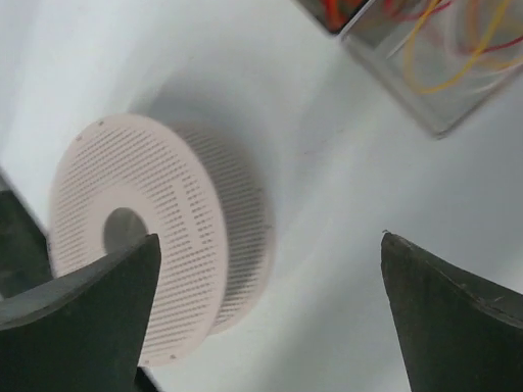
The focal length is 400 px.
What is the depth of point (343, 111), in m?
0.290
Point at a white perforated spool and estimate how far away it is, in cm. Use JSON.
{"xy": [248, 215], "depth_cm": 30.6}
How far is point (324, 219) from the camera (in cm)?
30.3
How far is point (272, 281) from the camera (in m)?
0.328
